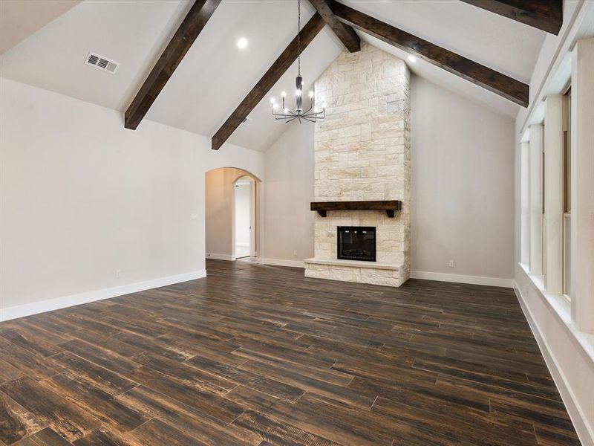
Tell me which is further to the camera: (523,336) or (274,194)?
(274,194)

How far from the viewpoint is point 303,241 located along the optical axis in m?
7.80

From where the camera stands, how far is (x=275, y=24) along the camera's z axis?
5141 mm

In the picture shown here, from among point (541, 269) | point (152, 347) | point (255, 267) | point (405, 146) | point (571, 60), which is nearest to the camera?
point (571, 60)

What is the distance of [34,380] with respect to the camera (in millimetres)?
2453

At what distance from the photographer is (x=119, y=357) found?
2.85 metres

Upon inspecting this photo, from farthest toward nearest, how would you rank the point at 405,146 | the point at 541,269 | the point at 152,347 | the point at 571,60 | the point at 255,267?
the point at 255,267 > the point at 405,146 > the point at 541,269 > the point at 152,347 > the point at 571,60

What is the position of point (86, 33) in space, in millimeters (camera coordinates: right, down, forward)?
(-2533, -2274, 3830)

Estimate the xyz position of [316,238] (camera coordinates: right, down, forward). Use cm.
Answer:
(42, 34, 675)

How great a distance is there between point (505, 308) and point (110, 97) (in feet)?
21.2

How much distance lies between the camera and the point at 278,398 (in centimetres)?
223

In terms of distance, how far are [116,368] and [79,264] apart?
2.66 m

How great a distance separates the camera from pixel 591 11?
1.74 meters

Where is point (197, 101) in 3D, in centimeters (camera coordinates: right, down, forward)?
(-180, -218, 573)

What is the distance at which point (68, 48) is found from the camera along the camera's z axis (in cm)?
391

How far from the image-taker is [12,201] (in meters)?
3.96

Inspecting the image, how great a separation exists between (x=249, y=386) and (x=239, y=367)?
317 mm

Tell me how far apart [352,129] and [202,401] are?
17.8 ft

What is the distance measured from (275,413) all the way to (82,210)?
4216mm

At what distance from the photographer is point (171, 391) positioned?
2.31 meters

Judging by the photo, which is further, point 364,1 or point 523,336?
point 364,1

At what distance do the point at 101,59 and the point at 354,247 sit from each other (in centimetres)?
511

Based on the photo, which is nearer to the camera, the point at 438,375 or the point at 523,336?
the point at 438,375
